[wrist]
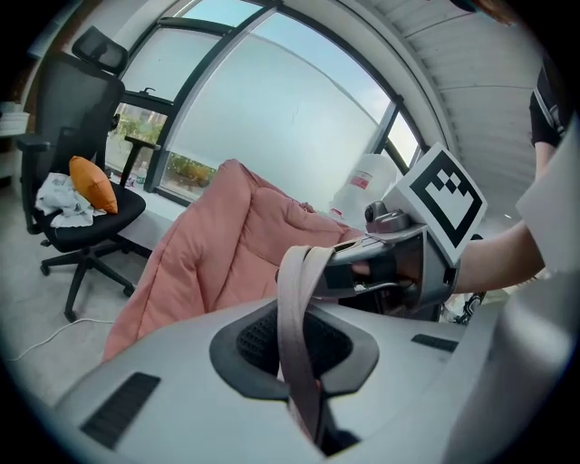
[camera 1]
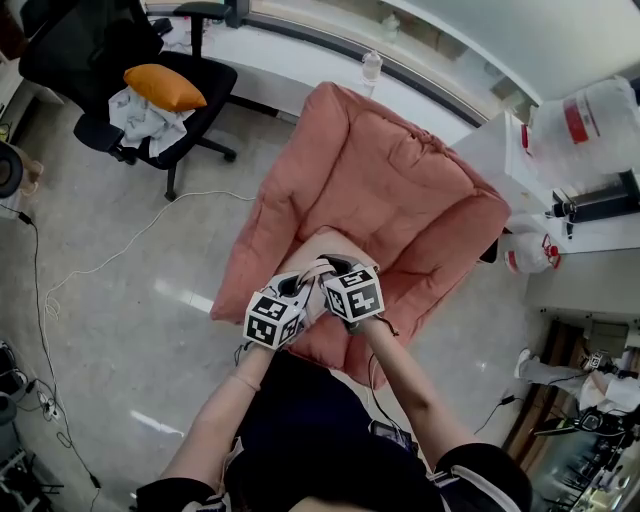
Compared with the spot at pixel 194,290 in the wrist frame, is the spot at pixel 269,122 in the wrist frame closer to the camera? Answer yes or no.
no
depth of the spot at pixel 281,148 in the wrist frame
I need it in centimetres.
108.0 cm
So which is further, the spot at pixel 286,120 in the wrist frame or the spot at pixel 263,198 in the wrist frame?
the spot at pixel 286,120 in the wrist frame
